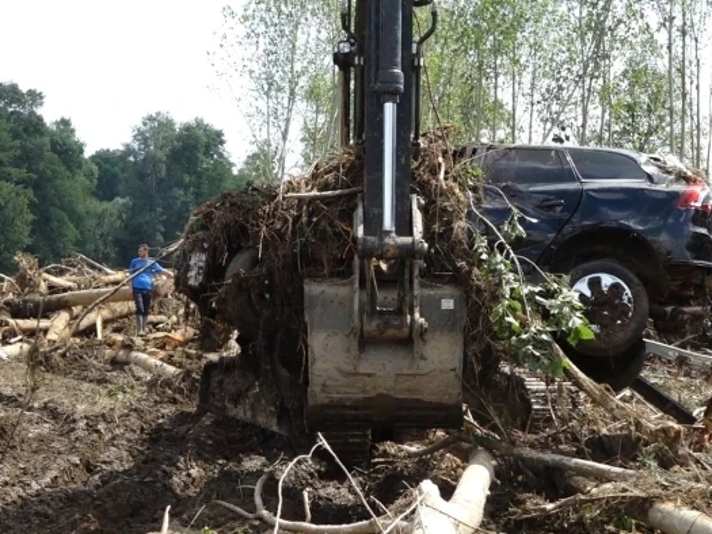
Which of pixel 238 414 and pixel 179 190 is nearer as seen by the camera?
pixel 238 414

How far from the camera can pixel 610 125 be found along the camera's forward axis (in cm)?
3609

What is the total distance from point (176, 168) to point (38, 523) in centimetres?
6227

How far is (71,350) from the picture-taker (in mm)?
15437

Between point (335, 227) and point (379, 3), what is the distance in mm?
1347

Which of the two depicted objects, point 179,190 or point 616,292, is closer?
point 616,292

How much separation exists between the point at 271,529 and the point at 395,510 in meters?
0.92

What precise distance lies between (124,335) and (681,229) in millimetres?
10441

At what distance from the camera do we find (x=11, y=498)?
24.6 feet

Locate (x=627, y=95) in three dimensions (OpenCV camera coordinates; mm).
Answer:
(8602, -5441, 35527)

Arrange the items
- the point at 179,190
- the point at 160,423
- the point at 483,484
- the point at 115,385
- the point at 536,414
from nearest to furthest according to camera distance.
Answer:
the point at 483,484
the point at 536,414
the point at 160,423
the point at 115,385
the point at 179,190

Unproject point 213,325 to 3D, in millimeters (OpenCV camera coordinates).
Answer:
(-1055, 437, 8321)

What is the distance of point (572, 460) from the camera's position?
663 centimetres

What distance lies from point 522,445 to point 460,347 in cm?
110

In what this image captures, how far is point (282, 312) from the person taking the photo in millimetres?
7211

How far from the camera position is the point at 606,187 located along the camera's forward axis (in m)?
9.10

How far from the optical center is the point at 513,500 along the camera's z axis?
6875 mm

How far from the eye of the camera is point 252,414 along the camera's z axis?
7.95 metres

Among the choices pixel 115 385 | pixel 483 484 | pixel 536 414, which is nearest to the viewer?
pixel 483 484

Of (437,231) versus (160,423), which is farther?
(160,423)

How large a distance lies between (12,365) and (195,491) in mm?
8167

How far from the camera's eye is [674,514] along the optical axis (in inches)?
218

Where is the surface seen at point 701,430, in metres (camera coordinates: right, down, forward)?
(2.31, 1.09, 7.47)
